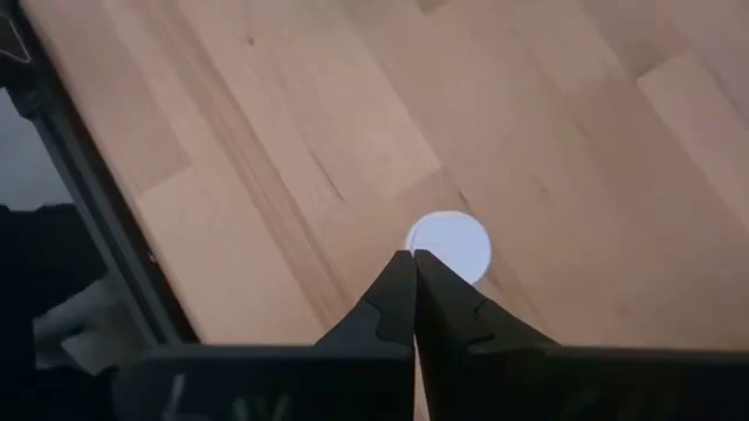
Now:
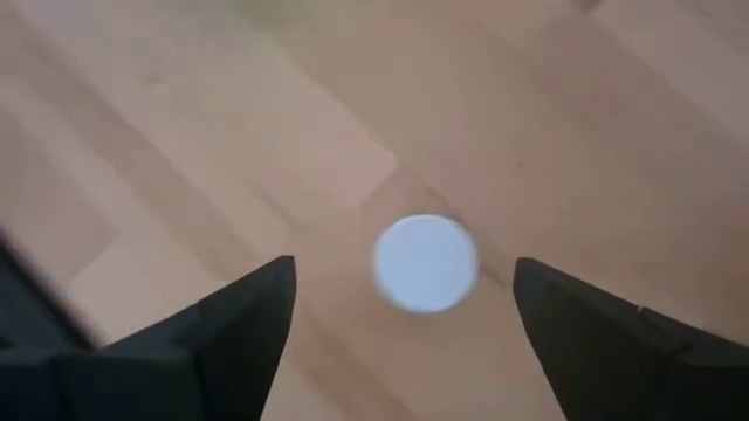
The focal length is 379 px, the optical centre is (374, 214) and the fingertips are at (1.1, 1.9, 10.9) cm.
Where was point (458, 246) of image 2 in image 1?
[483, 245]
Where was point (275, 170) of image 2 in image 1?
[335, 146]
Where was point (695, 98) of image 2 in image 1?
[705, 174]
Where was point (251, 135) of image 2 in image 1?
[320, 111]
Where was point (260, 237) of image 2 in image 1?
[310, 202]
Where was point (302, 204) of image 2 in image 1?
[352, 181]
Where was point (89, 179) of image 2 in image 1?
[175, 112]
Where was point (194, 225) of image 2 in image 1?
[258, 177]
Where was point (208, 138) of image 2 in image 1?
[284, 105]
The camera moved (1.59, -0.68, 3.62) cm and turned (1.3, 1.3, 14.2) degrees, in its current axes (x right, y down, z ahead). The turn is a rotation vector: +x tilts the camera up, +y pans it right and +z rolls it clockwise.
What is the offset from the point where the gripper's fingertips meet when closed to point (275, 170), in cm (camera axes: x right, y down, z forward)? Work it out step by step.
Same point in image 1: (335, 146)
Lens distortion: small
Without the rotation = (335, 146) rotated by (-1.3, -1.3, -14.2) degrees = (312, 167)
Disparity in x = 312 - 275 = 37 px
Pixels from centre = 312 - 374 = -62 px
Depth = (focal length · move right - pixels from centre · move ahead) / disparity = (379 · 1.59 - (-62) · 3.62) / 37 = (602.61 - (-224.44)) / 37 = 827.05 / 37 = 22.4 cm
Right of the camera = (x - centre x) · depth / focal length = (275 - 374) · 22.4 / 379 = -5.9 cm
Down from the camera = (y - centre y) · depth / focal length = (170 - 214) · 22.4 / 379 = -2.6 cm
From the fingertips = (right, down, depth) - fingertips = (-5.9, -2.6, 22.4) - (1.1, 1.9, 10.9) = (-7.0, -4.5, 11.5) cm
If I closed now, would that point be between the fingertips? no
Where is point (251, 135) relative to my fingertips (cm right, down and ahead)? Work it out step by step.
Same point in image 1: (320, 111)
Lens distortion: small
Without the rotation = (320, 111) rotated by (-1.3, -1.3, -14.2) degrees = (289, 137)
Disparity in x = 289 - 251 = 38 px
Pixels from centre = 289 - 374 = -85 px
Depth = (focal length · move right - pixels from centre · move ahead) / disparity = (379 · 1.59 - (-85) · 3.62) / 38 = (602.61 - (-307.7)) / 38 = 910.31 / 38 = 24.0 cm
Right of the camera = (x - centre x) · depth / focal length = (251 - 374) · 24.0 / 379 = -7.8 cm
Down from the camera = (y - centre y) · depth / focal length = (135 - 214) · 24.0 / 379 = -5.0 cm
From the fingertips = (right, down, depth) - fingertips = (-7.8, -5.0, 24.0) - (1.1, 1.9, 10.9) = (-8.9, -6.9, 13.1) cm
If I closed now, would that point be between the fingertips? no
